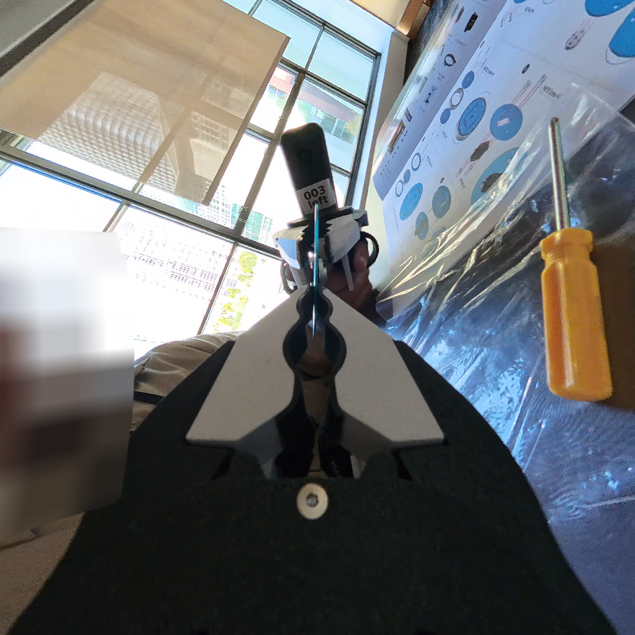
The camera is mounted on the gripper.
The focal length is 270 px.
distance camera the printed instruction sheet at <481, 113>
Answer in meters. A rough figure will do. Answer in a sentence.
The distance between the camera and the printed instruction sheet at <481, 113> comes out to 0.2 m.
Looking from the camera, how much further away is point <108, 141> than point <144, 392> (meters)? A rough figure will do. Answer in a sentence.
The distance from the camera to point <108, 141> exceeds that to point <144, 392> by 1.5 m.
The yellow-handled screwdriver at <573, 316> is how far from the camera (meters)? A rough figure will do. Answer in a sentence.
In this image, the depth of the yellow-handled screwdriver at <573, 316> is roughly 0.1 m.
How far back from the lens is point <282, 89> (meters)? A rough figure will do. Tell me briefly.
Point <282, 89> has a depth from the camera of 2.9 m.
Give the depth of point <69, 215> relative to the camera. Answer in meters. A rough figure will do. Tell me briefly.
The camera sees point <69, 215> at a depth of 1.8 m.
